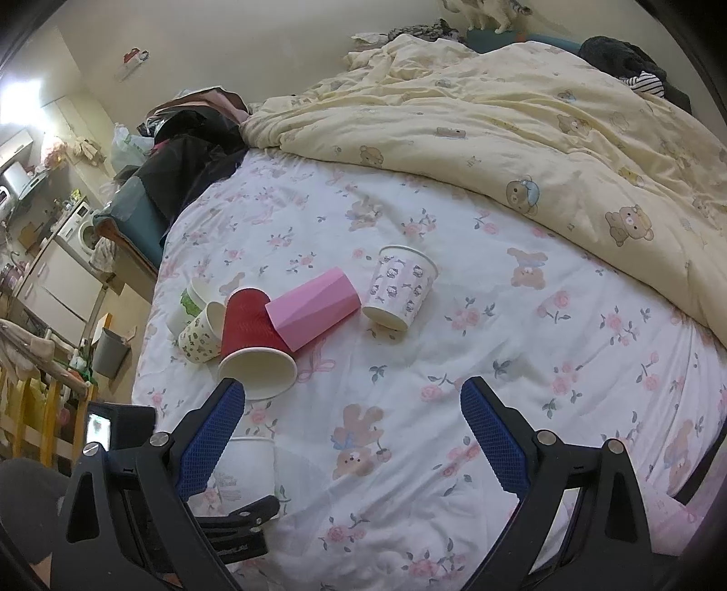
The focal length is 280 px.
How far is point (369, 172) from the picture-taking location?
19.20 inches

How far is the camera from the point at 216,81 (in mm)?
1008

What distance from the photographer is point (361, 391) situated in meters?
0.271

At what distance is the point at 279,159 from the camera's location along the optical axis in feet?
2.255

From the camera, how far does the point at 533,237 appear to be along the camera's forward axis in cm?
29.0

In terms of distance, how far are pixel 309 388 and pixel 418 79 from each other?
85.8 centimetres

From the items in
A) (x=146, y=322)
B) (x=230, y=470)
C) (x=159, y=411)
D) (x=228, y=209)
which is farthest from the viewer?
(x=146, y=322)

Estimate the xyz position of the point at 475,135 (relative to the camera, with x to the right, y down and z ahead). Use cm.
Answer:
(20.1, -27.2, 36.3)

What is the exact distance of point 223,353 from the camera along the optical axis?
0.260 meters

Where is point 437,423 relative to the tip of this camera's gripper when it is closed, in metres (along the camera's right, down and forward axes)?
(0.075, 0.072, 0.096)

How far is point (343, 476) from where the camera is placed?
0.218m

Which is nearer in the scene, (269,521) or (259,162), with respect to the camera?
(269,521)

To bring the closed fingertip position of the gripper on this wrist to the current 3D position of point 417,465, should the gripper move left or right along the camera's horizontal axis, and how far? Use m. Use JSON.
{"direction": "right", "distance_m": 0.056}

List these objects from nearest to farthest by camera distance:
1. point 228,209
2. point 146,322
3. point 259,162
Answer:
point 228,209 → point 259,162 → point 146,322

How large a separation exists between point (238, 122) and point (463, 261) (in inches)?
46.07

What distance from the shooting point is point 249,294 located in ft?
1.077

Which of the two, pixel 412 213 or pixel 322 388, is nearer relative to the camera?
pixel 322 388

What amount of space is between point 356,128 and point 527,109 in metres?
0.357

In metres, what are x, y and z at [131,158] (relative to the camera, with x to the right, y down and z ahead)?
(-0.924, -0.603, 0.776)

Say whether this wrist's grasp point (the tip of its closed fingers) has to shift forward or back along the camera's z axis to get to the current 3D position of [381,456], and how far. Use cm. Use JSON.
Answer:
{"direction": "forward", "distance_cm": 9.2}

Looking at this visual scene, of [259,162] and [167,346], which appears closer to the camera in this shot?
[167,346]

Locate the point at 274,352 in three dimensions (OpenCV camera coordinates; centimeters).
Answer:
(-7.4, 4.8, 25.8)

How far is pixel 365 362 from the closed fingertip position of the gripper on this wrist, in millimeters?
162

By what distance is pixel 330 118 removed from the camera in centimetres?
54.1

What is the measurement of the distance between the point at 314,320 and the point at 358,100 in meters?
0.643

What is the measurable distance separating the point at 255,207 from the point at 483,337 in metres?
0.507

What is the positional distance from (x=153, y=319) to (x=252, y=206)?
1.036 feet
